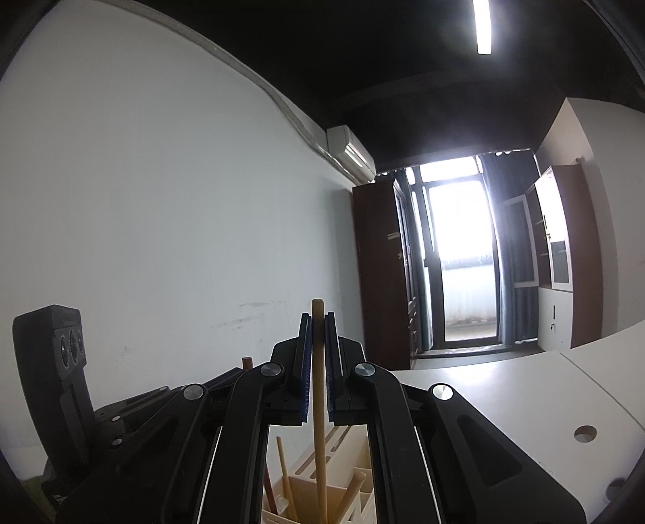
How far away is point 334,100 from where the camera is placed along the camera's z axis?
210.4cm

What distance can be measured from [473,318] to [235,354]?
9.746ft

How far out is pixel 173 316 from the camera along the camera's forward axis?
722mm

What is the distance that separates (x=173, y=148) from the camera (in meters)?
0.74

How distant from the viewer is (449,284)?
2.93 m

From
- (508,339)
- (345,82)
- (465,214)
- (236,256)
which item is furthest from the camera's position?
(465,214)

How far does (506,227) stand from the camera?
233.8cm

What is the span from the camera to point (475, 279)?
9.011 ft

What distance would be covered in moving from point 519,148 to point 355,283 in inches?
107.00

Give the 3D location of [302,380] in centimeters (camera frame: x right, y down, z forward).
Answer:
(-0.7, 4.1, 8.1)

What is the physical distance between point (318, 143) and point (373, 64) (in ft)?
3.10

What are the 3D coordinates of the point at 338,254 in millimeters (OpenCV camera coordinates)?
(120, -78, 1962)

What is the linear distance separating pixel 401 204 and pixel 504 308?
1771 mm

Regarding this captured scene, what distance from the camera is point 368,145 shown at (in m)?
2.68

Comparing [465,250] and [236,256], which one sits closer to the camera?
[236,256]

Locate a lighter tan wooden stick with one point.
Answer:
(319, 423)

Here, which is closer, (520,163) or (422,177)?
(520,163)

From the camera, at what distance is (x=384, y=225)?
2.20 metres
